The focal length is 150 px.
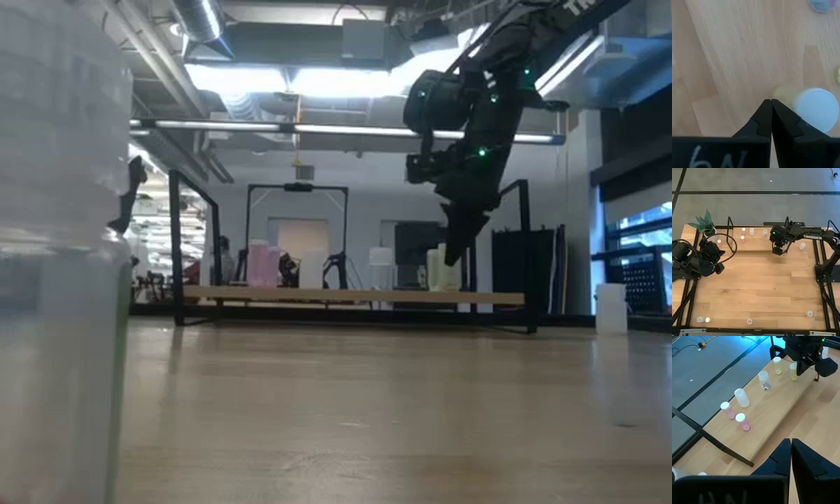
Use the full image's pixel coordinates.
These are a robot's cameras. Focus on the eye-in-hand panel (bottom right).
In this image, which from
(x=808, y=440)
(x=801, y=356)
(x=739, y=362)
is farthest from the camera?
(x=739, y=362)

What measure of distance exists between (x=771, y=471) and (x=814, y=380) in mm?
578

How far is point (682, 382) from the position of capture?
7.361 feet

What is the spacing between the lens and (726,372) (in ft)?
7.073

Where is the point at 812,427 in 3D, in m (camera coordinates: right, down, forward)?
(0.182, 0.025, 0.465)

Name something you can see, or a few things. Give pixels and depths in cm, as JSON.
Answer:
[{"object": "shelf", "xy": [779, 402], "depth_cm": 49.4}, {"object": "medicine bottles", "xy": [742, 423], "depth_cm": 43.1}]

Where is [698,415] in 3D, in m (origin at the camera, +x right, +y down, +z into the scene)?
(-0.650, -0.055, 1.840)

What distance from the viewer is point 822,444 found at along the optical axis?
0.428 metres

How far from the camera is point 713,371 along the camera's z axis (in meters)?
2.233

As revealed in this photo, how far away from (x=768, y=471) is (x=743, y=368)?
220.2 cm

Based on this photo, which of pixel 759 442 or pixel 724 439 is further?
pixel 724 439

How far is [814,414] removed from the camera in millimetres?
489

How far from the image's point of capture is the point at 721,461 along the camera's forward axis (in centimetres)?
48.0

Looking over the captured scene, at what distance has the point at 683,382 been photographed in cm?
223.2

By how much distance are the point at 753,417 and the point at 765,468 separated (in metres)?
0.421

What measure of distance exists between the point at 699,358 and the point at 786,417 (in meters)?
2.399

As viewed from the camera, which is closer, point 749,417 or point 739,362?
point 749,417

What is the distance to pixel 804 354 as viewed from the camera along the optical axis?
396 millimetres
